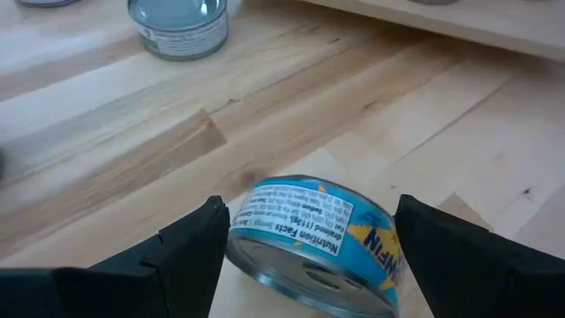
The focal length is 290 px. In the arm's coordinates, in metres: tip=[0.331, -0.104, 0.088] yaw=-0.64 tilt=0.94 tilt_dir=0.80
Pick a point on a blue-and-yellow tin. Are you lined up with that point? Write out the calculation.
Blue-and-yellow tin: at (309, 238)
Where the gripper would land if it went straight down: (311, 211)
Offset right in the image ≈ -0.002 m
Offset up in the image ≈ -0.011 m
Image right, in the arm's axes = (cos(yaw), sin(yaw)) = (cos(-0.64), sin(-0.64)) = (0.802, -0.597)
Image up, in the arm's axes = (-sin(yaw), cos(yaw)) = (0.597, 0.802)
Move = offset right × image right + offset up × image up = -0.002 × (0.802, -0.597) + (-0.011) × (0.597, 0.802) = (-0.008, -0.008) m
Target = tip + move = (0.331, -0.104) + (-0.008, -0.008) = (0.323, -0.112) m
Distance to move = √((-0.008)² + (-0.008)²) = 0.011 m
Lined up (within 0.02 m)? 0.011 < 0.02, so yes
